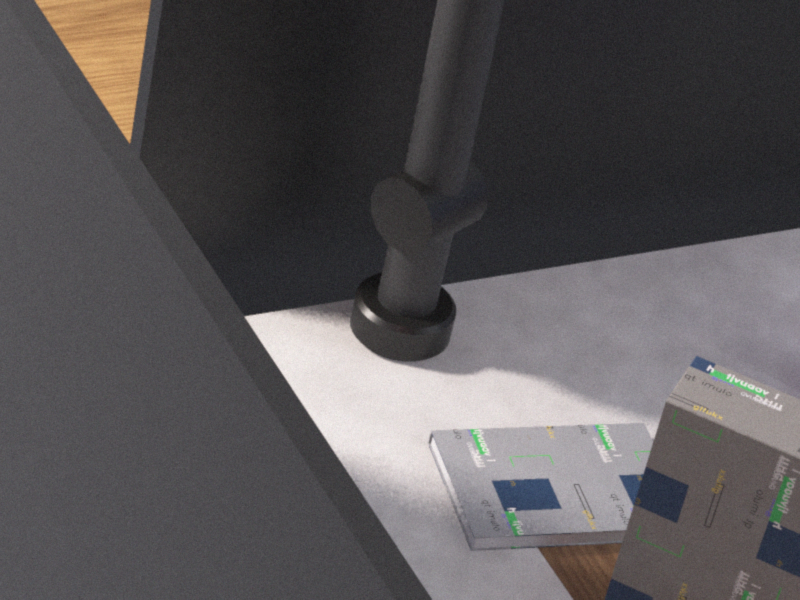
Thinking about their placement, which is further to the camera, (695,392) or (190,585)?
(695,392)

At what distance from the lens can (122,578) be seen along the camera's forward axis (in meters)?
1.83

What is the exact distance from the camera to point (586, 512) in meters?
2.06

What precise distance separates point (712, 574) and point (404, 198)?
1.316ft

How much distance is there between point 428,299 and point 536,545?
245 mm

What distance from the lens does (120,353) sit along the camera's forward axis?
1.77 metres

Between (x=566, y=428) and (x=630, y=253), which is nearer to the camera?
(x=566, y=428)

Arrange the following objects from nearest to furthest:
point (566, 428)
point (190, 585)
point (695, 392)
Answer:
point (190, 585) → point (695, 392) → point (566, 428)

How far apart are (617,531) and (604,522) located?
0.01 metres

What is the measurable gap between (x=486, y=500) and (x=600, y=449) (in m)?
0.12

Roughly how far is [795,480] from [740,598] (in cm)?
11.7

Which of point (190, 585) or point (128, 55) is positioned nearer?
point (190, 585)

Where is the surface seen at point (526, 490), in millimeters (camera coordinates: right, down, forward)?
(97, 146, 2064)

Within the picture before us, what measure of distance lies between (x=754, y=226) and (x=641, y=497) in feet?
2.22

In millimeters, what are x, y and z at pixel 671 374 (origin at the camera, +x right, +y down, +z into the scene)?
(226, 62, 2239)

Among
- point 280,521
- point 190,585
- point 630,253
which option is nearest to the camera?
point 280,521

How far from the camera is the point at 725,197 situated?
2482mm

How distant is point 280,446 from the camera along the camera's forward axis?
1.56m

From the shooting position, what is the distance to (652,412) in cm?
219.3

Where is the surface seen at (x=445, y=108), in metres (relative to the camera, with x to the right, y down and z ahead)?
(0.035, -0.147, 2.060)

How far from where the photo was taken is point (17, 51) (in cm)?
186.2

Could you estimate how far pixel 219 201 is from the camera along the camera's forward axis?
219.9 cm

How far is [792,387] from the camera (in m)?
2.25
